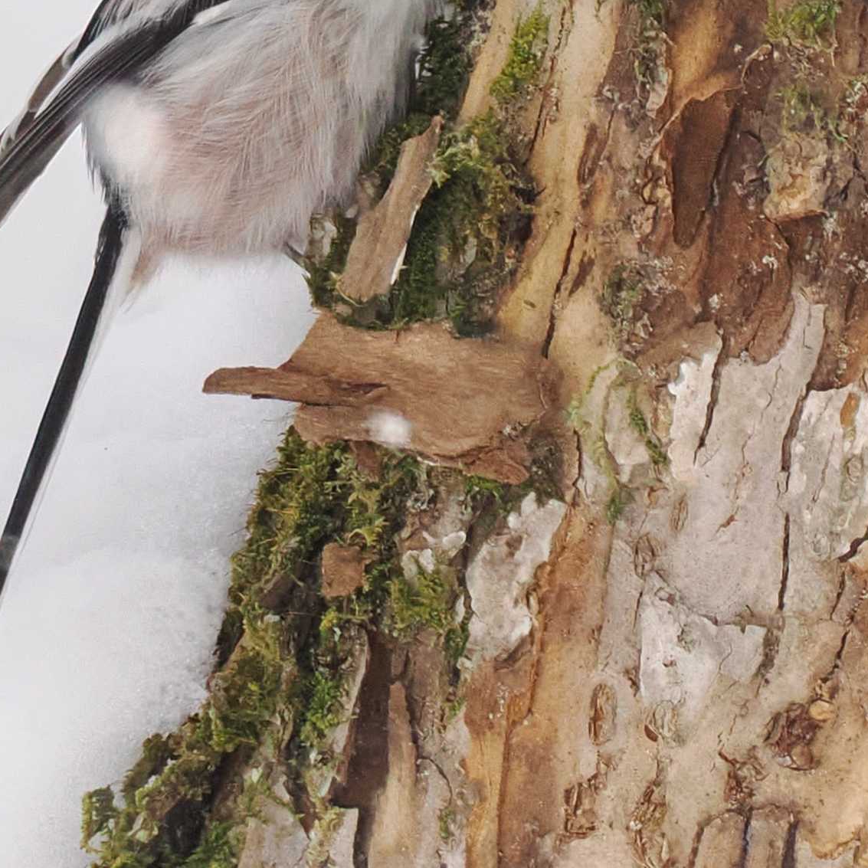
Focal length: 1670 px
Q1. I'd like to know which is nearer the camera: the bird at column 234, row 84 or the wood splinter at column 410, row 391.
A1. The wood splinter sits closer.

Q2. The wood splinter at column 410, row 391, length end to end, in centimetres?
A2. close to 4.2 centimetres

